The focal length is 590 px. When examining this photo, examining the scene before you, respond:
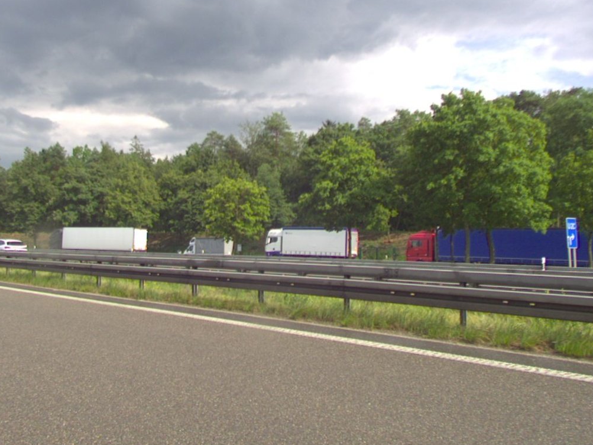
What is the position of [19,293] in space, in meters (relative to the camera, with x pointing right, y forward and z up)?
(-7.14, 14.37, -1.80)

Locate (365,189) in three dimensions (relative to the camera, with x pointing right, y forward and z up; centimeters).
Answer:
(457, 4157, 221)

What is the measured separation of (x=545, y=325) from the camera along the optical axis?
9745 mm

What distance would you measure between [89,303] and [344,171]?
112ft

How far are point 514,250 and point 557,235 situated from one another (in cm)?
334

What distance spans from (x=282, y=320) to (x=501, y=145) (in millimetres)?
31173

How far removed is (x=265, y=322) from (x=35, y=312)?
4548 mm

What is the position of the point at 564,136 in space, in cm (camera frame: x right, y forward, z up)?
(2494, 6046, 784)

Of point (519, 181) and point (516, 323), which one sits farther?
point (519, 181)

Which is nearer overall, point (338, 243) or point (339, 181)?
point (339, 181)

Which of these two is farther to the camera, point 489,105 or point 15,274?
point 489,105

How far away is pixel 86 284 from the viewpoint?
1568 centimetres

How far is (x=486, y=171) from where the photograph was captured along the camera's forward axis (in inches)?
1680

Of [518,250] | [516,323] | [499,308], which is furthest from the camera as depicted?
[518,250]

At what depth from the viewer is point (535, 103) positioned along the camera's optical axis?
8540cm

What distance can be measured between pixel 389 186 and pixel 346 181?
296 cm

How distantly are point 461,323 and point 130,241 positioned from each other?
227 feet

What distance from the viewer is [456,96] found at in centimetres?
3846

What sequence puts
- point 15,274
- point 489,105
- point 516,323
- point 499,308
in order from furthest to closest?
1. point 489,105
2. point 15,274
3. point 516,323
4. point 499,308

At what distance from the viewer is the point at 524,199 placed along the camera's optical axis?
37.6m

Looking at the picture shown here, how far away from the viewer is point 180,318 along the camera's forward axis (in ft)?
33.0

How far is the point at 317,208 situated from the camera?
42.8 meters

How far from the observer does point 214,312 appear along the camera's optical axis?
1112cm
